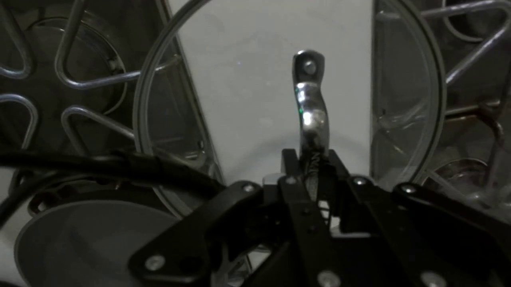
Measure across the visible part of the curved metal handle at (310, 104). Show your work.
Real size ≈ 5.5 cm
Edge pixels: (307, 50), (314, 152)
Apparent size = √((314 − 307)² + (152 − 50)²) = 102 px
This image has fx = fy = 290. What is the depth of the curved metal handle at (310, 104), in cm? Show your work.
Depth = focal length × real size ÷ apparent size = 290 × 5.5 ÷ 102 = 15.6 cm
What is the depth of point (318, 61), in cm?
15.6
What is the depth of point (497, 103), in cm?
30.2
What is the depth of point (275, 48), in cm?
26.5
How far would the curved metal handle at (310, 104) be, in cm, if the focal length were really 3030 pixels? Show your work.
Depth = focal length × real size ÷ apparent size = 3030 × 5.5 ÷ 102 = 163.4 cm
